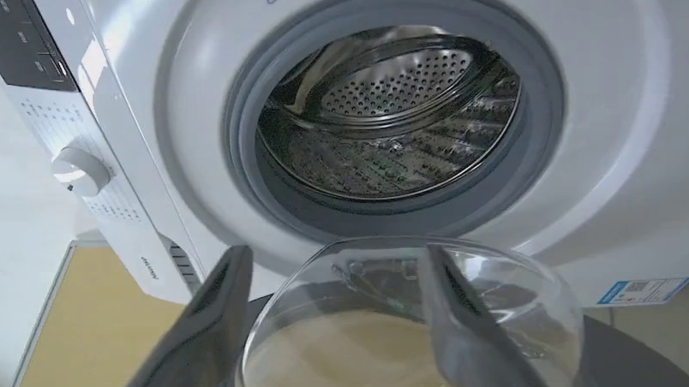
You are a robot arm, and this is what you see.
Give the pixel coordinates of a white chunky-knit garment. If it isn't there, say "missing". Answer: missing
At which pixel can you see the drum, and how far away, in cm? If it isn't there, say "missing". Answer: (389, 117), 79.1 cm
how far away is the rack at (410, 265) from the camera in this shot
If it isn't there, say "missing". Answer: missing
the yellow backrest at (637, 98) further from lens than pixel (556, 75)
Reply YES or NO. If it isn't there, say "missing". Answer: missing
